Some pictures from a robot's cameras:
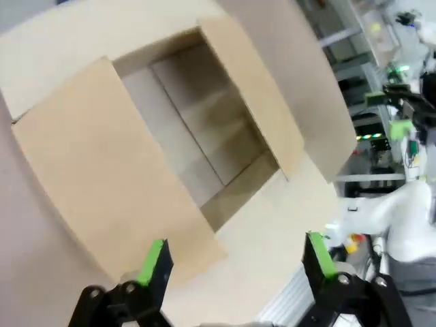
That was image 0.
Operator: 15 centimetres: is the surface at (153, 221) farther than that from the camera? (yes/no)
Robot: yes
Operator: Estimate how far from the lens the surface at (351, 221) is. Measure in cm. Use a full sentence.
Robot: In this image, the depth of the surface at (351, 221) is roughly 64.1 centimetres.
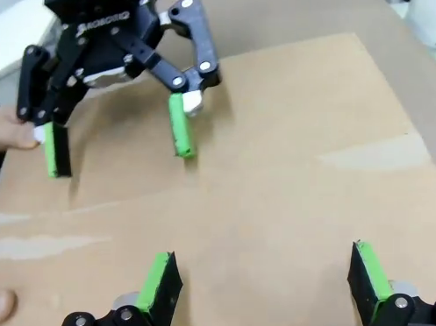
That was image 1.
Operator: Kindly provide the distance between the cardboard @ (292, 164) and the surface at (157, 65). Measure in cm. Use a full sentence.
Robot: The direct distance between the cardboard @ (292, 164) and the surface at (157, 65) works out to 10.2 centimetres.
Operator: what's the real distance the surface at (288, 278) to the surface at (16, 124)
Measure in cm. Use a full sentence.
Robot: distance from the surface at (288, 278) to the surface at (16, 124) is roughly 27.9 centimetres
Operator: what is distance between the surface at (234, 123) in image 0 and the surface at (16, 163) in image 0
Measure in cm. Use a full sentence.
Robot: Measured point to point, the surface at (234, 123) in image 0 and the surface at (16, 163) in image 0 are 36.6 centimetres apart.
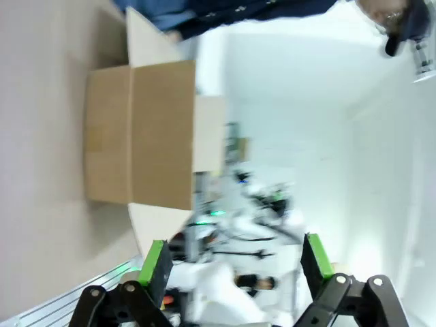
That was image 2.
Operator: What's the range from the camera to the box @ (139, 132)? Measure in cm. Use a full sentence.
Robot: The distance from the camera to the box @ (139, 132) is 40.8 centimetres.
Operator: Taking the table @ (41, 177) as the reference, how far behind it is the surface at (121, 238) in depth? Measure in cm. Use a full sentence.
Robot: The surface at (121, 238) is more remote from the camera than the table @ (41, 177) by 26.4 centimetres.
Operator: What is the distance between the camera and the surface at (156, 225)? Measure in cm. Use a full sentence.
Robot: The camera sees the surface at (156, 225) at a depth of 54.3 centimetres.
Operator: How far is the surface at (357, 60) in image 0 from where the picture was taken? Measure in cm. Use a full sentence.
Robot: Relative to the camera, the surface at (357, 60) in image 0 sits at a depth of 140.6 centimetres.
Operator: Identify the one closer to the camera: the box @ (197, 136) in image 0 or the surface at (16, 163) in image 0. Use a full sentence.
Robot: When the box @ (197, 136) in image 0 and the surface at (16, 163) in image 0 are compared by distance to the camera, the closer is the surface at (16, 163) in image 0.
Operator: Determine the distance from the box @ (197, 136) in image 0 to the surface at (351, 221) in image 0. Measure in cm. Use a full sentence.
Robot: Taking depth into account, the box @ (197, 136) in image 0 and the surface at (351, 221) in image 0 are 52.7 centimetres apart.
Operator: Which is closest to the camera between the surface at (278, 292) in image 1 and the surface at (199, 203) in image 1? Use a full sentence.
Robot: For the surface at (278, 292) in image 1 versus the surface at (199, 203) in image 1, closer to the camera is the surface at (278, 292) in image 1.
